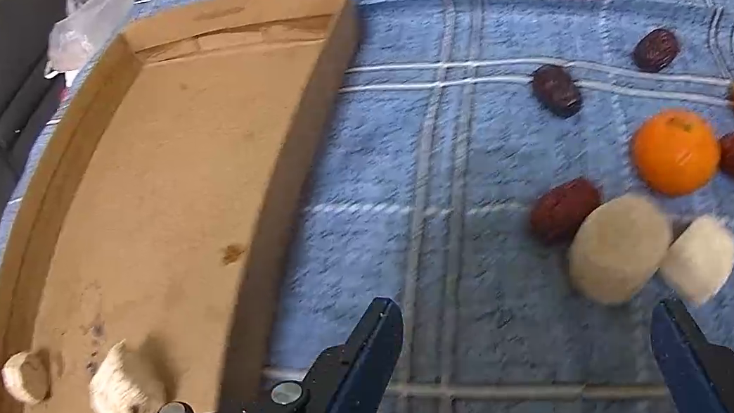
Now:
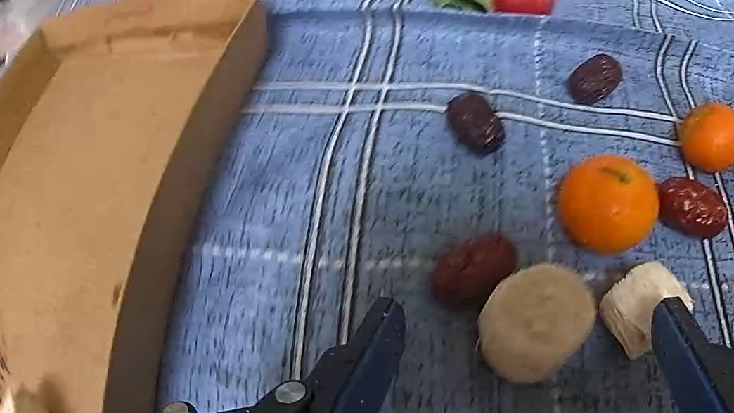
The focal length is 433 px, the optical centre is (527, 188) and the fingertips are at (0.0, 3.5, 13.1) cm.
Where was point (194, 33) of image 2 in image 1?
[285, 26]
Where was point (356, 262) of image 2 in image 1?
[461, 209]
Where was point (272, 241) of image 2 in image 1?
[383, 196]
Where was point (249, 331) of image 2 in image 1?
[364, 273]
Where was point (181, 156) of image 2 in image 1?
[296, 129]
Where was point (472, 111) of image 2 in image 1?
[552, 81]
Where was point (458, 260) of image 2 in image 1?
[552, 201]
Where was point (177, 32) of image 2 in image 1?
[268, 27]
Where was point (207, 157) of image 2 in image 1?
[315, 131]
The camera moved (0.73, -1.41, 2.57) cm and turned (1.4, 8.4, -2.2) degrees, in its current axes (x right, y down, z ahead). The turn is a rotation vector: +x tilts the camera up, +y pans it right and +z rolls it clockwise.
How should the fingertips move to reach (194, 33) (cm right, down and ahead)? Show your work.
Same point in image 1: (285, 26)
Lens distortion: too large to triangulate
Depth ≈ 16.5 cm
Right of the camera ≈ -17.4 cm
Down from the camera ≈ -8.1 cm
Offset = (right, down, depth) − fingertips = (-17.4, -8.1, 16.5) − (0.0, 3.5, 13.1) = (-17.4, -11.6, 3.4) cm
Would closing now pinch that exact spot? no
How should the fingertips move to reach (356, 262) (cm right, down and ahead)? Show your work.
Same point in image 1: (461, 209)
Lens distortion: too large to triangulate
Depth ≈ 13.8 cm
Right of the camera ≈ -5.9 cm
Down from the camera ≈ 2.5 cm
Offset = (right, down, depth) − fingertips = (-5.9, 2.5, 13.8) − (0.0, 3.5, 13.1) = (-5.9, -1.0, 0.7) cm
Would closing now pinch that exact spot? no
